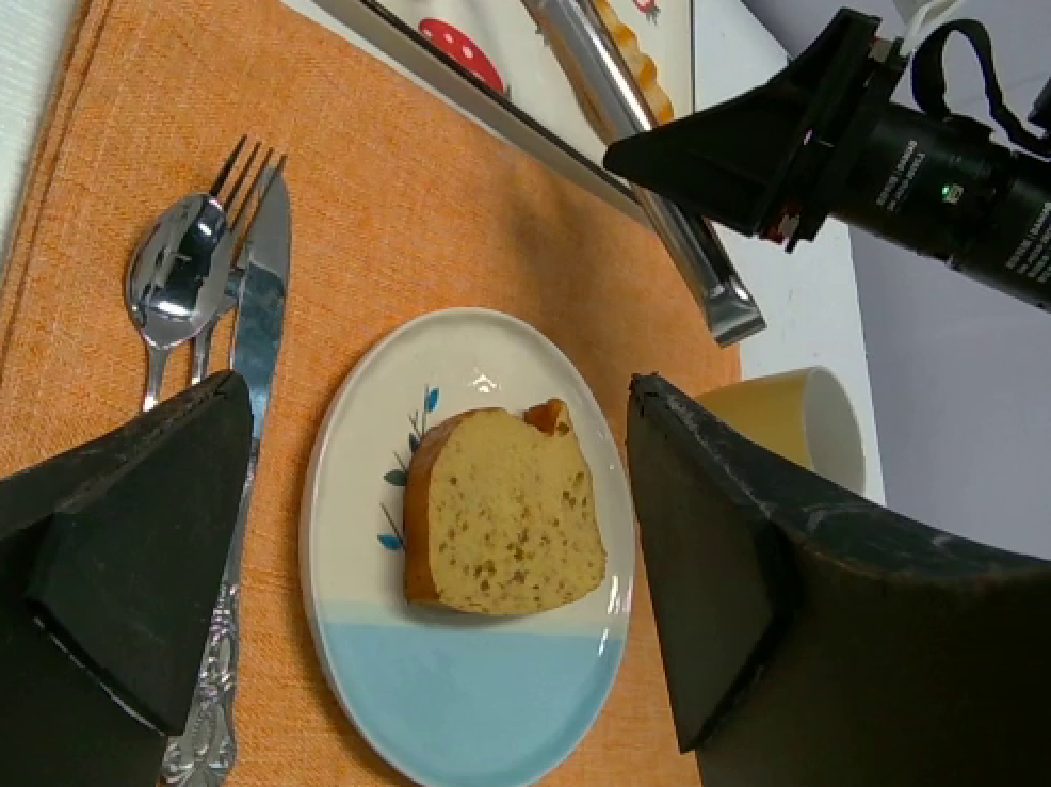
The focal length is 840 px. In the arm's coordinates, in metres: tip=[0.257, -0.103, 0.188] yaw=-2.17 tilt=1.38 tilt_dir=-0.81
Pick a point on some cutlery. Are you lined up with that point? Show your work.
Cutlery: pixel (199, 758)
Spot straight below the gripper: (46, 495)
Gap right in the image ≈ 0.062 m
Gap up in the image ≈ -0.076 m
Image right, in the arm's axes = (cos(yaw), sin(yaw)) = (cos(-2.17), sin(-2.17)) = (-0.564, -0.826)
Image up, in the arm's axes = (-sin(yaw), cos(yaw)) = (0.826, -0.564)
Move = gap right × image right + gap up × image up = 0.062 × (-0.564, -0.826) + (-0.076) × (0.826, -0.564) = (-0.098, -0.008) m
Target = tip + move = (0.257, -0.103) + (-0.098, -0.008) = (0.159, -0.111) m
Distance to move = √((-0.098)² + (-0.008)²) = 0.098 m
Lined up (within 0.02 m)? 0.098 ≥ 0.02, so no
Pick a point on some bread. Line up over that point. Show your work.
Bread: pixel (504, 534)
Spot straight below the gripper: (46, 495)
Gap right in the image ≈ 0.175 m
Gap up in the image ≈ 0.002 m
Image right, in the arm's axes = (cos(yaw), sin(yaw)) = (cos(-2.17), sin(-2.17)) = (-0.564, -0.826)
Image up, in the arm's axes = (-sin(yaw), cos(yaw)) = (0.826, -0.564)
Move = gap right × image right + gap up × image up = 0.175 × (-0.564, -0.826) + 0.002 × (0.826, -0.564) = (-0.097, -0.146) m
Target = tip + move = (0.257, -0.103) + (-0.097, -0.146) = (0.160, -0.249) m
Distance to move = √((-0.097)² + (-0.146)²) = 0.175 m
Lined up before moving (within 0.02 m)? 0.175 ≥ 0.02, so no
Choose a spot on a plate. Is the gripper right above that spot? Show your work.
Plate: pixel (474, 704)
Spot straight below the gripper: (46, 495)
Gap right in the image ≈ 0.186 m
Gap up in the image ≈ -0.064 m
Image right, in the arm's axes = (cos(yaw), sin(yaw)) = (cos(-2.17), sin(-2.17)) = (-0.564, -0.826)
Image up, in the arm's axes = (-sin(yaw), cos(yaw)) = (0.826, -0.564)
Move = gap right × image right + gap up × image up = 0.186 × (-0.564, -0.826) + (-0.064) × (0.826, -0.564) = (-0.158, -0.118) m
Target = tip + move = (0.257, -0.103) + (-0.158, -0.118) = (0.099, -0.221) m
Distance to move = √((-0.158)² + (-0.118)²) = 0.197 m
Lined up (within 0.02 m)? 0.197 ≥ 0.02, so no
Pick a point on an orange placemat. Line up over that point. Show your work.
Orange placemat: pixel (423, 216)
Spot straight below the gripper: (46, 495)
Gap right in the image ≈ 0.142 m
Gap up in the image ≈ 0.148 m
Image right, in the arm's axes = (cos(yaw), sin(yaw)) = (cos(-2.17), sin(-2.17)) = (-0.564, -0.826)
Image up, in the arm's axes = (-sin(yaw), cos(yaw)) = (0.826, -0.564)
Move = gap right × image right + gap up × image up = 0.142 × (-0.564, -0.826) + 0.148 × (0.826, -0.564) = (0.042, -0.201) m
Target = tip + move = (0.257, -0.103) + (0.042, -0.201) = (0.299, -0.304) m
Distance to move = √(0.042² + (-0.201)²) = 0.205 m
Lined up before moving (within 0.02 m)? 0.205 ≥ 0.02, so no
